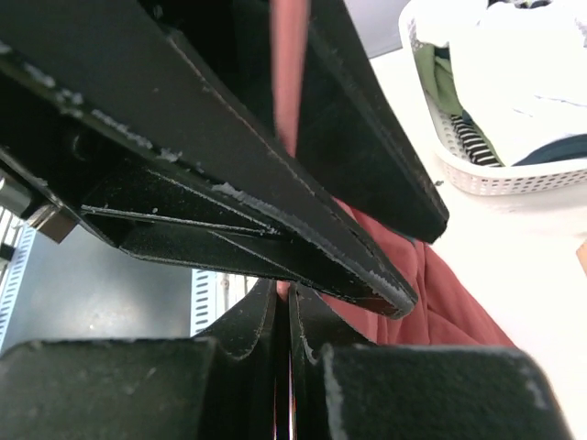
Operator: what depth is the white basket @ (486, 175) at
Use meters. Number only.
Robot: 0.370
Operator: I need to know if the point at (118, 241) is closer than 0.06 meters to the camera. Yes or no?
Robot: No.
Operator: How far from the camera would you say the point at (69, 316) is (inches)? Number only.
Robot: 21.9
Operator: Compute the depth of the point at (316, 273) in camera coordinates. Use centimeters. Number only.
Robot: 8.6
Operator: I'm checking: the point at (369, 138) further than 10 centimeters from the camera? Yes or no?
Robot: No.
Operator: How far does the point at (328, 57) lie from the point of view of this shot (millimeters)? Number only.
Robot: 70
